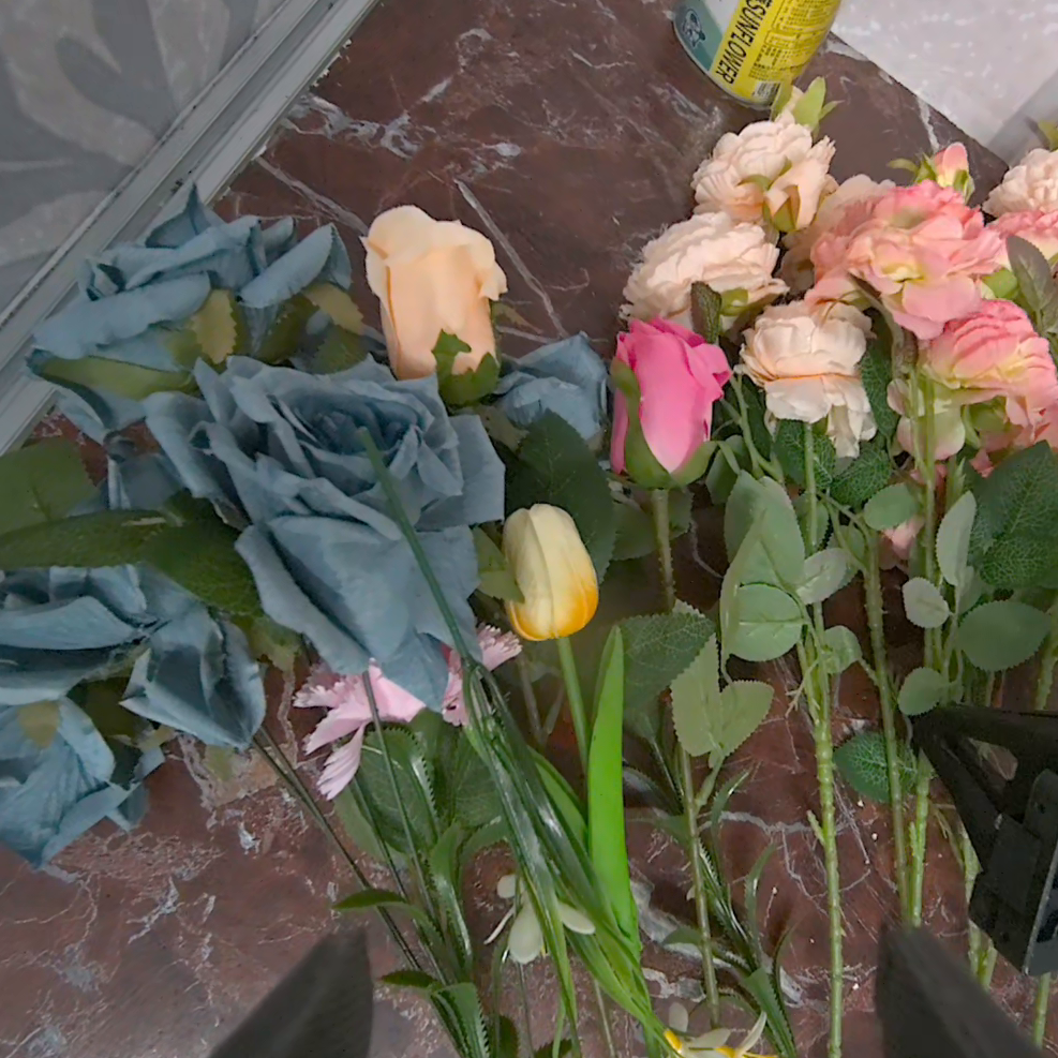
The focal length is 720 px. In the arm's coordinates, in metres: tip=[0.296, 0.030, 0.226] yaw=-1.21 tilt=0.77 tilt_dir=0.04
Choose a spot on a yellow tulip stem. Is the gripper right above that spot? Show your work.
Yellow tulip stem: pixel (569, 668)
Spot straight below the gripper: (506, 858)
Error right in the picture ≈ 0.026 m
Error up in the picture ≈ 0.055 m
Picture right, in the arm's axes = (cos(yaw), sin(yaw)) = (cos(-1.21), sin(-1.21)) = (0.353, -0.936)
Picture up, in the arm's axes = (-sin(yaw), cos(yaw)) = (0.936, 0.353)
Move = error right × picture right + error up × picture up = 0.026 × (0.353, -0.936) + 0.055 × (0.936, 0.353) = (0.061, -0.005) m
Goal = tip + move = (0.296, 0.030) + (0.061, -0.005) = (0.357, 0.025) m
Length of the move = √(0.061² + (-0.005)²) = 0.061 m
Lined up (within 0.02 m)? 0.061 ≥ 0.02, so no
